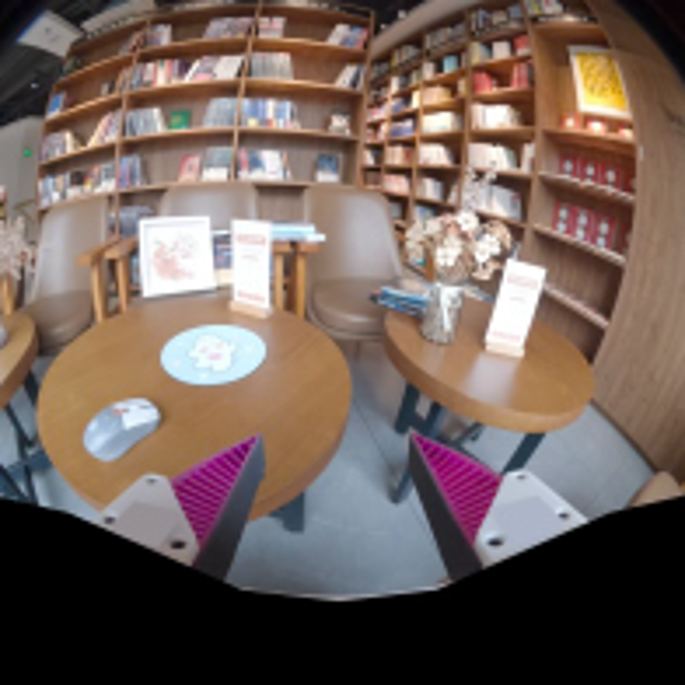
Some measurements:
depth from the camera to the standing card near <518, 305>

22.9 inches

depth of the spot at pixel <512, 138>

67.6 inches

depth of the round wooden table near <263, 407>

16.3 inches

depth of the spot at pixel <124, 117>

45.6 inches

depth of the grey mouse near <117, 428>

10.9 inches

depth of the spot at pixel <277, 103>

59.8 inches

